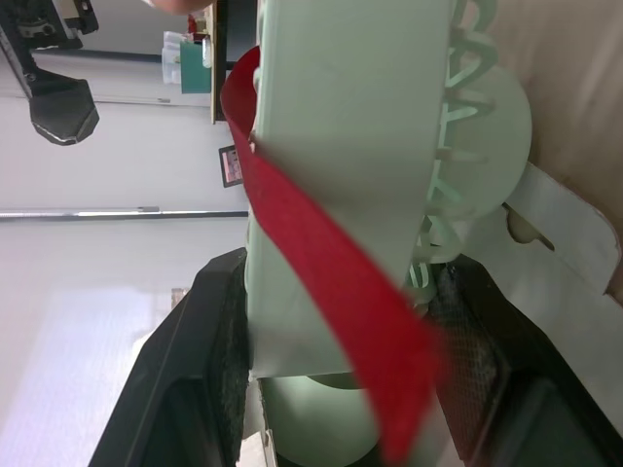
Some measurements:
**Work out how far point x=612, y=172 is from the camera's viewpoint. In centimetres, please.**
9.8 cm

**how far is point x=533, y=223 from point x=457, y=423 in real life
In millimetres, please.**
77 mm

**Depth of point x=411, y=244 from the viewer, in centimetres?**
6.7 cm

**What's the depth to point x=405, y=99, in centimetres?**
6.1 cm

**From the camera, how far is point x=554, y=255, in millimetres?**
115 mm

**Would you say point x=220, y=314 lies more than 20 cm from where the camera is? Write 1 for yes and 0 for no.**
0

